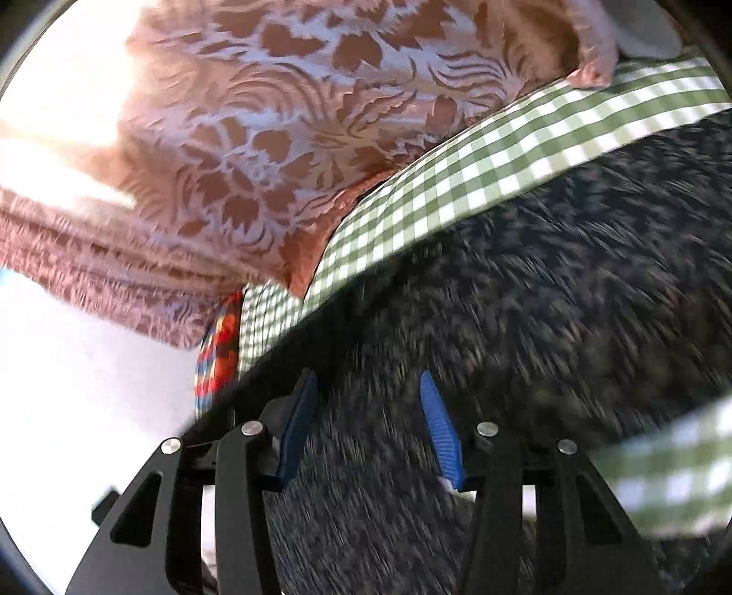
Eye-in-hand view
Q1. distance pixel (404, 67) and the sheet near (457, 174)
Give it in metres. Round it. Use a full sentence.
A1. Pixel (404, 67) and the sheet near (457, 174) sit about 0.11 m from each other.

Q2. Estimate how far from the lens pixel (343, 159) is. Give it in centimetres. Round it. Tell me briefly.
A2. In camera coordinates, pixel (343, 159) has a depth of 30 cm.

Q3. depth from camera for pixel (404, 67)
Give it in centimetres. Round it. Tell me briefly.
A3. Along the camera's viewing axis, pixel (404, 67) is 17 cm out.

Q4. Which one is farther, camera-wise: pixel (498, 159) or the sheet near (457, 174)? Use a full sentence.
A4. When pixel (498, 159) and the sheet near (457, 174) are compared by camera distance, the farther is the sheet near (457, 174).

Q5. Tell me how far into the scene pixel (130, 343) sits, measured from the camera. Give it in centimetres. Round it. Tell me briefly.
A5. Looking through the camera, pixel (130, 343) is about 131 cm away.

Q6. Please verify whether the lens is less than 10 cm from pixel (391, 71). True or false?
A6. false

